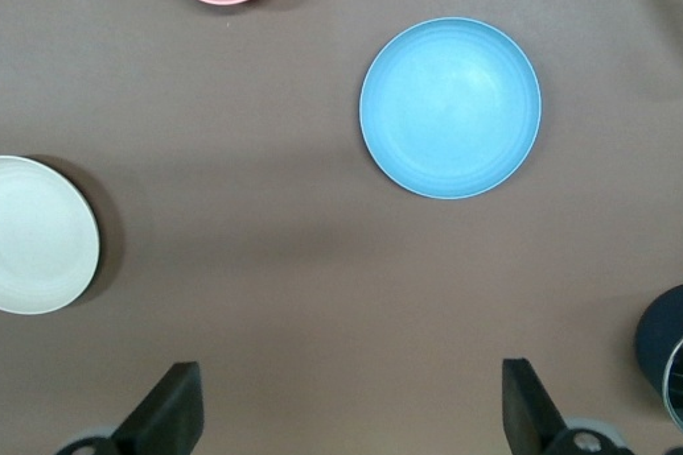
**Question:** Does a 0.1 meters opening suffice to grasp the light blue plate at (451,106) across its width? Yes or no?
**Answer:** no

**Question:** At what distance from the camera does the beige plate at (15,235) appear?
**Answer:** The camera is 0.618 meters from the beige plate at (15,235).

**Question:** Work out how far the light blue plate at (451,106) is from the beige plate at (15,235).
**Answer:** It's about 0.550 meters.

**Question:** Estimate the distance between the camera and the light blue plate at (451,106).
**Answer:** Its depth is about 0.587 meters.

